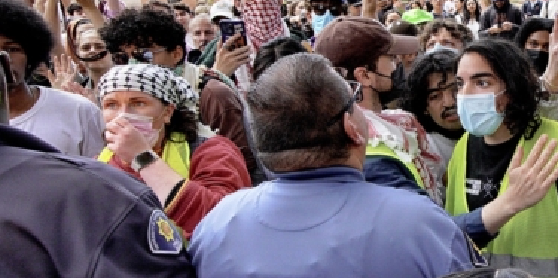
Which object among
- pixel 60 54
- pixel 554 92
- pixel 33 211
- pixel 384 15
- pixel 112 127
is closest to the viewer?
pixel 33 211

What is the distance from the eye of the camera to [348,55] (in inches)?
102

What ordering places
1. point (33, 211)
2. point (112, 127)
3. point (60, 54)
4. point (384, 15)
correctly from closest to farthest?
point (33, 211) → point (112, 127) → point (60, 54) → point (384, 15)

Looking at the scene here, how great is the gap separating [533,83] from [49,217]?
189 cm

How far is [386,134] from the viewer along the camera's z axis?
2.15m

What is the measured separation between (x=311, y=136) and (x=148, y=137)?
1.09 m

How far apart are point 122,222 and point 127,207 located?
0.12ft

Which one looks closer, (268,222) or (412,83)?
(268,222)

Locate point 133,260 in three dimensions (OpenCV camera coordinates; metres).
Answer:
(-0.32, 0.27, 1.36)

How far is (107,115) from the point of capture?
8.10ft

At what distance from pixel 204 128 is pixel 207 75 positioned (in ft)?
3.60

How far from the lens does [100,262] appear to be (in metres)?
1.32

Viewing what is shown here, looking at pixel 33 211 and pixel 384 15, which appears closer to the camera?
pixel 33 211

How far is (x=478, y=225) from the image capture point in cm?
206

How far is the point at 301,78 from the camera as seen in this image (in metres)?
1.52

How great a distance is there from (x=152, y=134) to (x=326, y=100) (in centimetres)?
111

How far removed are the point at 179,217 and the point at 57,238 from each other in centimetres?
74

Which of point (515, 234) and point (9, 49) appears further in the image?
point (9, 49)

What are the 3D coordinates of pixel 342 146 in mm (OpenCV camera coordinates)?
(161, 19, 1511)

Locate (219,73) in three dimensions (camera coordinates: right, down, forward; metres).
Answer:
(-0.37, -0.41, 3.78)

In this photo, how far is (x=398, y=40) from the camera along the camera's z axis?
2983 millimetres

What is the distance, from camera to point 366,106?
2566mm

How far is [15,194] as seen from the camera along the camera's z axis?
51.6 inches
